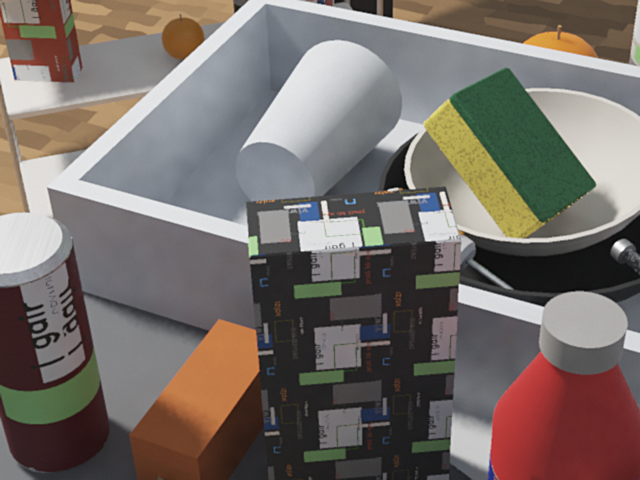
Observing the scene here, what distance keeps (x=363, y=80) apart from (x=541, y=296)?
0.212 meters

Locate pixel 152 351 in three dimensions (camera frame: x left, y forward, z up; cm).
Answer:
(9.6, 69.4, -6.4)

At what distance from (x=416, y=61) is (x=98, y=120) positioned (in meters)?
1.253

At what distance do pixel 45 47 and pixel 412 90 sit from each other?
97.6cm

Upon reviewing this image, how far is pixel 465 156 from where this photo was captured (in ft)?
2.298

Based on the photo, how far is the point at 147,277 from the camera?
0.701 meters

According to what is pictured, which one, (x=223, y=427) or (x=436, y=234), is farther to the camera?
(x=223, y=427)

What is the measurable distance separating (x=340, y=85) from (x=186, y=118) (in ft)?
0.347

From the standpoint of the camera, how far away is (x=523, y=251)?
26.75 inches

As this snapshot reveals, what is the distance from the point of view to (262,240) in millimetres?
499

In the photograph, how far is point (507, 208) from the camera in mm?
694

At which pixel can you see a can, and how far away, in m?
(46, 350), 0.569 m

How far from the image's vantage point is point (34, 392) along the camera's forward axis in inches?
22.95

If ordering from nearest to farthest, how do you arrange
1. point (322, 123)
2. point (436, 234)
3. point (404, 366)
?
point (436, 234) < point (404, 366) < point (322, 123)

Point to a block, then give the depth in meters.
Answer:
(204,411), 0.599 meters

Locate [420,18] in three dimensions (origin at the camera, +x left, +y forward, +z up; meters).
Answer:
(-0.187, 2.248, 0.411)

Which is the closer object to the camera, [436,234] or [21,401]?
[436,234]

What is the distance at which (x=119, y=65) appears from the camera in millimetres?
1766

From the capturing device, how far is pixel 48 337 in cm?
56.6
